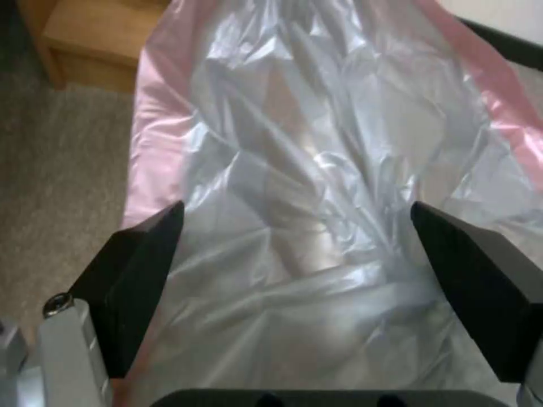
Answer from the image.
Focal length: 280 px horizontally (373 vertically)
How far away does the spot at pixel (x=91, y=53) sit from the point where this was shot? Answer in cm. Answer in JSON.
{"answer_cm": 35.9}
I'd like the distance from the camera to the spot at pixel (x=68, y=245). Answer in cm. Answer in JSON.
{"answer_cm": 33.1}
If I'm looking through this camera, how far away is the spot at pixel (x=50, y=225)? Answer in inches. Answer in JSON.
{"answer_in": 13.0}
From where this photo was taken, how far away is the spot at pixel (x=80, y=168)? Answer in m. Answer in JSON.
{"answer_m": 0.362}
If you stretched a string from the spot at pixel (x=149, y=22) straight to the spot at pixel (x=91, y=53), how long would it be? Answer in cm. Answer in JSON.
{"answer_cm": 8.5}
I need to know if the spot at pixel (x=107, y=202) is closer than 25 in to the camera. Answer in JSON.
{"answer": true}
